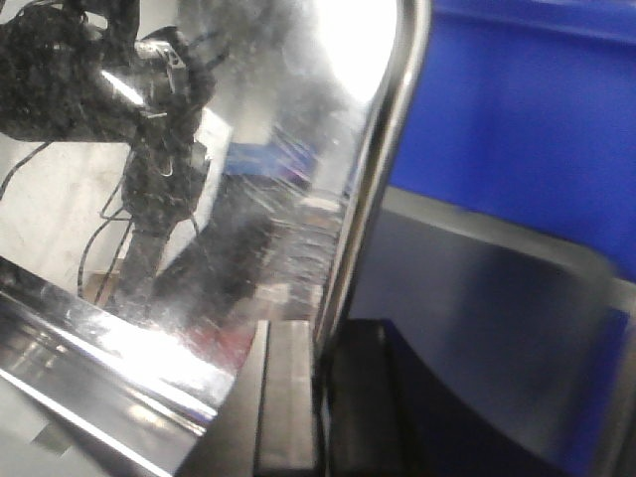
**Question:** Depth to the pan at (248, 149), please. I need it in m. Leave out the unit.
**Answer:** 0.138

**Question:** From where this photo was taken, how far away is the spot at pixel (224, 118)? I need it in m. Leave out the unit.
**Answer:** 0.142

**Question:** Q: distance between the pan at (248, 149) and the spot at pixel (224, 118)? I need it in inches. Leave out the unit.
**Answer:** 0.5

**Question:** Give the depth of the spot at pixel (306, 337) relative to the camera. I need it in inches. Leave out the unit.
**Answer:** 4.1

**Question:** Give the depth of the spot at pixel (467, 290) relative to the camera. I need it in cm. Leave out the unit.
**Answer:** 30.8

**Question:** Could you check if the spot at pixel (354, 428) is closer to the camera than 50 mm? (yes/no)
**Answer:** no

